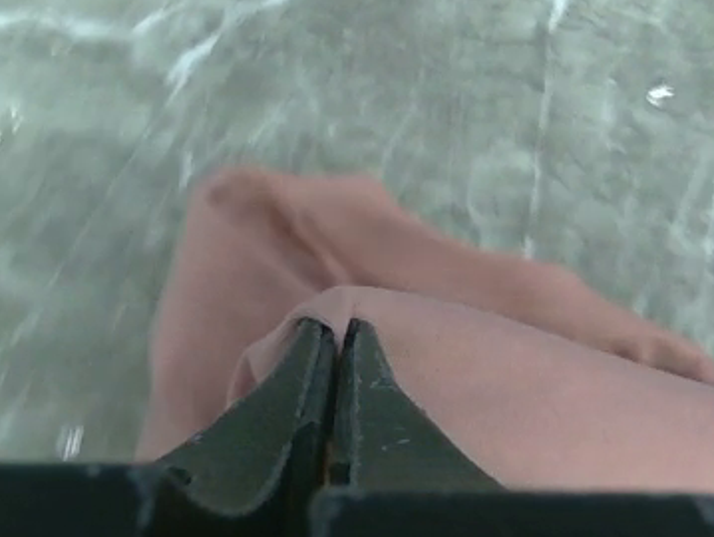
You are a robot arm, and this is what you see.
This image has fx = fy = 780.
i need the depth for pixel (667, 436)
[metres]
0.196 m
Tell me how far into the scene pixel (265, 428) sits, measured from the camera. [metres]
0.092 m
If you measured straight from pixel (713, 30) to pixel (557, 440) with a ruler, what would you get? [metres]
0.223 m
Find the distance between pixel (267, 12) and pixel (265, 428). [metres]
0.182 m
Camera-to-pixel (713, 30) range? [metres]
0.321 m
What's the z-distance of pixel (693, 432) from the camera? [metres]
0.199 m
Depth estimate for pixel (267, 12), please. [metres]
0.243 m
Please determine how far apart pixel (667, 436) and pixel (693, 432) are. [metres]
0.009 m
